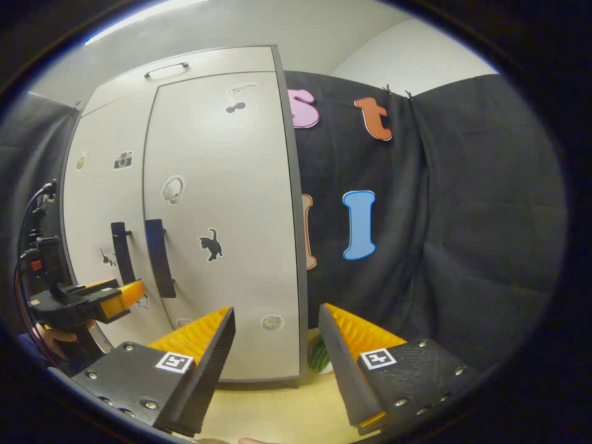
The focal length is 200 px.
what depth is point <393, 314> at
A rough figure will do. 83 cm
For this photo, is point <138, 238> or point <380, 254> closer to the camera? point <138, 238>
Distance of point <380, 254> relative to point <250, 156>? A rough figure will do. 69 cm
Can you tell me which is farther away, point <250, 156> or point <420, 174>? point <420, 174>
How far do you reckon point <138, 238> is from point <393, 314>? A rough figure will do. 110 cm
